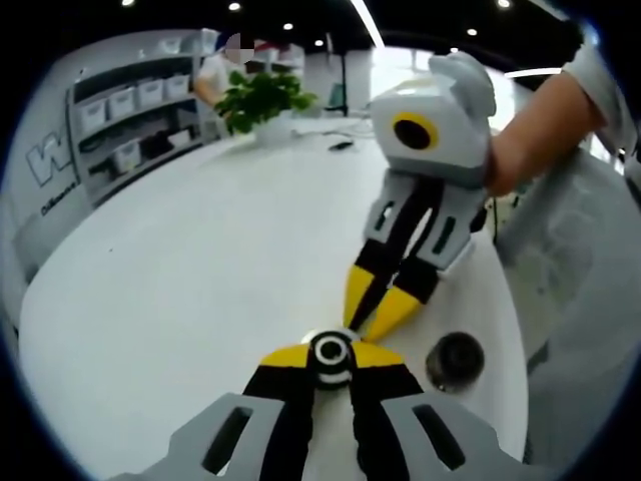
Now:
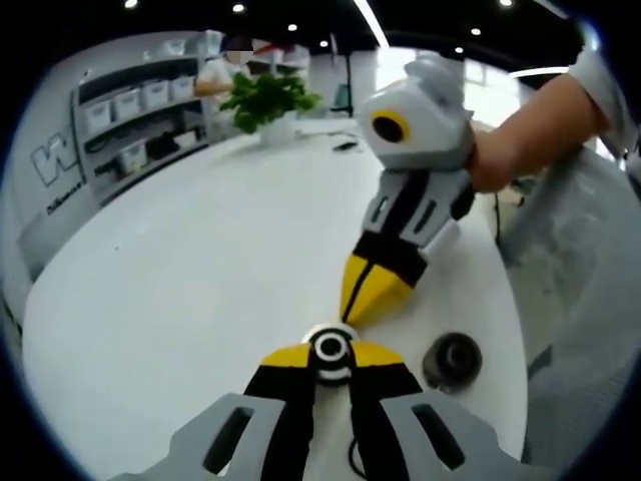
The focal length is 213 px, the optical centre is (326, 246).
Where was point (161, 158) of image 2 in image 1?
[155, 158]
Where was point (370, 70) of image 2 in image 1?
[364, 70]
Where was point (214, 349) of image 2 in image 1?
[216, 353]
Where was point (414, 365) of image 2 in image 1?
[415, 365]
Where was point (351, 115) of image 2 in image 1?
[345, 115]
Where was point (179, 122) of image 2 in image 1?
[173, 121]
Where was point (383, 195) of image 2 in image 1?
[387, 200]
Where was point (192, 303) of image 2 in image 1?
[191, 306]
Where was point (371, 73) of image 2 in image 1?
[365, 73]
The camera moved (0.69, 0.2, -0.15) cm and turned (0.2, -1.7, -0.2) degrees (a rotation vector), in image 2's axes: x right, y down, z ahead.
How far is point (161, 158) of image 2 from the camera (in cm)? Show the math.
Match in image 1: (155, 158)
Lens distortion: too large to triangulate
Estimated depth ≈ 149.1 cm
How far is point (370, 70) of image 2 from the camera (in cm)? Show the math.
Match in image 1: (364, 70)
Lens distortion: too large to triangulate
Estimated depth ≈ 339.6 cm
